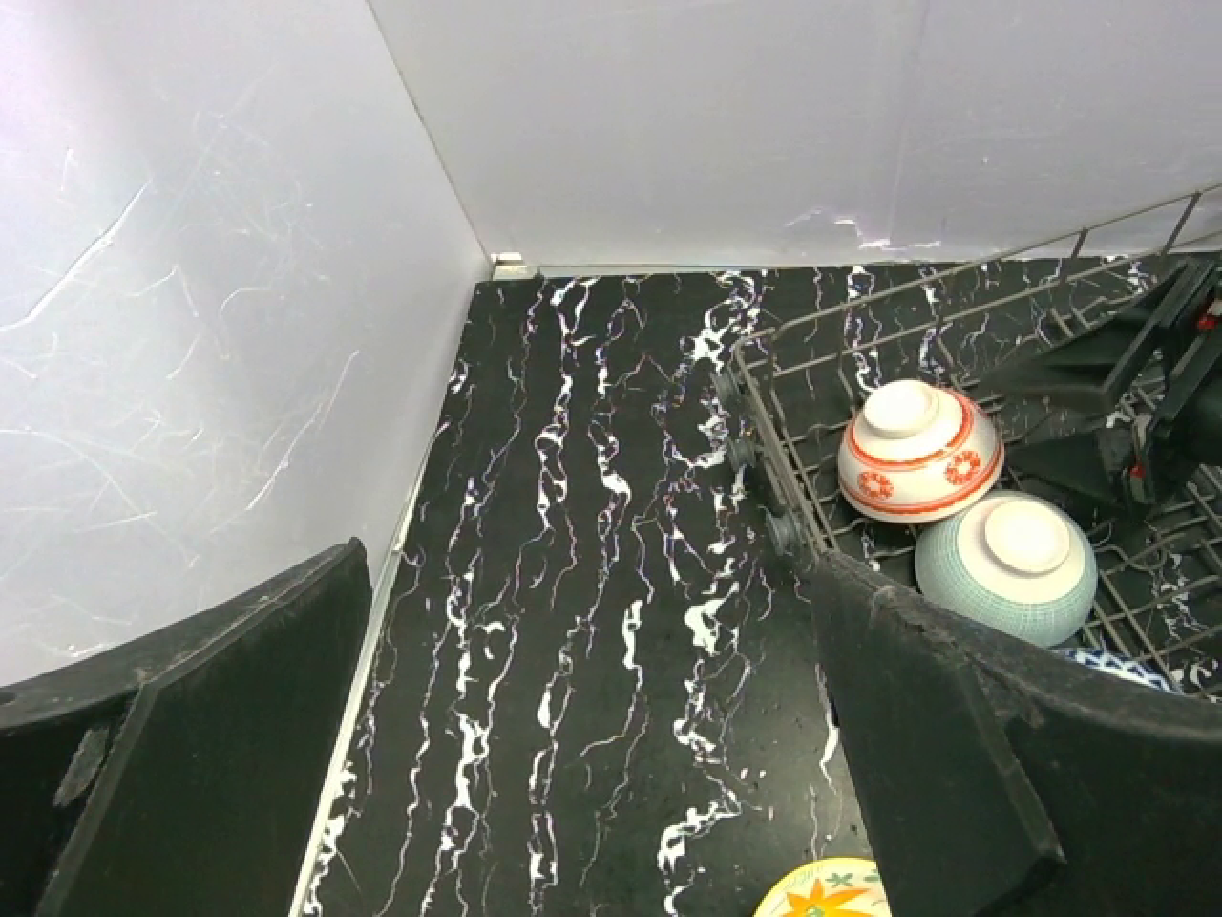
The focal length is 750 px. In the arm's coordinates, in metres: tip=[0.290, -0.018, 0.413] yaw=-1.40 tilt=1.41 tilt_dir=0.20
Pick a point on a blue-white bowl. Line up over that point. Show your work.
Blue-white bowl: at (1007, 562)
Where the gripper would land: (711, 800)
Gap right in the picture ~ 0.194 m
Gap up in the picture ~ 0.123 m
Picture right, in the arm's axes = (cos(yaw), sin(yaw)) = (cos(-1.40), sin(-1.40)) = (0.170, -0.985)
Picture up, in the arm's axes = (-sin(yaw), cos(yaw)) = (0.985, 0.170)
Move = gap right * picture right + gap up * picture up = 0.194 * (0.170, -0.985) + 0.123 * (0.985, 0.170) = (0.154, -0.170) m
Target = tip + move = (0.290, -0.018) + (0.154, -0.170) = (0.444, -0.188) m
Length of the move = sqrt(0.154**2 + (-0.170)**2) = 0.229 m
Already lined up (within 0.02 m)? 0.229 >= 0.02, so no
